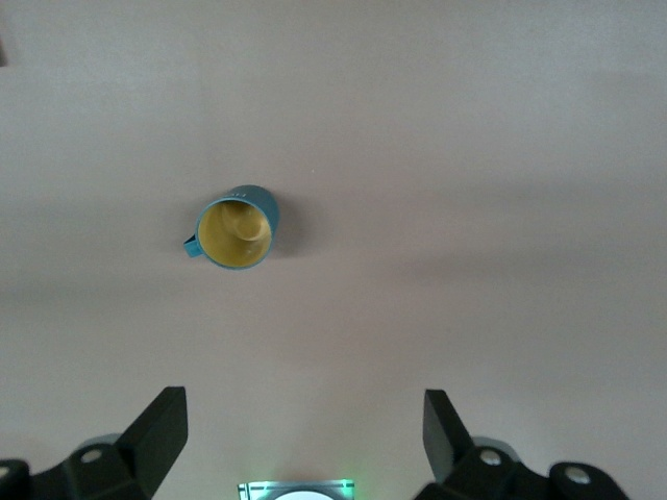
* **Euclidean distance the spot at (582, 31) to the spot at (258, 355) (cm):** 59.0
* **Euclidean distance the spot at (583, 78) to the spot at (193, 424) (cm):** 73.2
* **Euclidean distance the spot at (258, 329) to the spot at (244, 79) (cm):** 33.6
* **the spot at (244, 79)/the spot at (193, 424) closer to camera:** spot at (244, 79)
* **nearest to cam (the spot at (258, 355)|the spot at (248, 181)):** spot at (248, 181)
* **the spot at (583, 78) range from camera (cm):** 48.1
